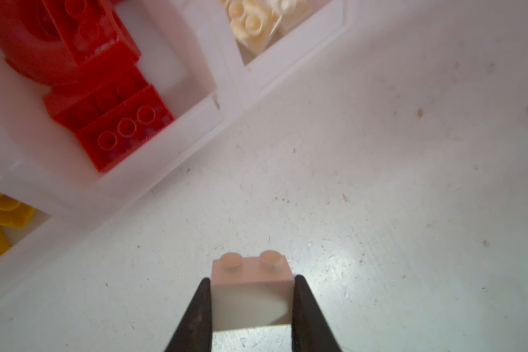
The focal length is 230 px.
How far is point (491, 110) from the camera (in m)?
0.232
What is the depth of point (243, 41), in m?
0.184
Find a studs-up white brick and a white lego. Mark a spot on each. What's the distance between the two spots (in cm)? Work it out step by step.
Studs-up white brick: pixel (253, 283), depth: about 8.6 cm
White lego: pixel (287, 0), depth: about 20.3 cm
Offset across the image: about 18.0 cm
Depth offset = 20.3 - 8.6 = 11.7 cm
Straight-line distance = sqrt(offset across the image^2 + depth offset^2) = sqrt(18.0^2 + 11.7^2) = 21.5 cm
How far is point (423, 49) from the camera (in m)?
0.227
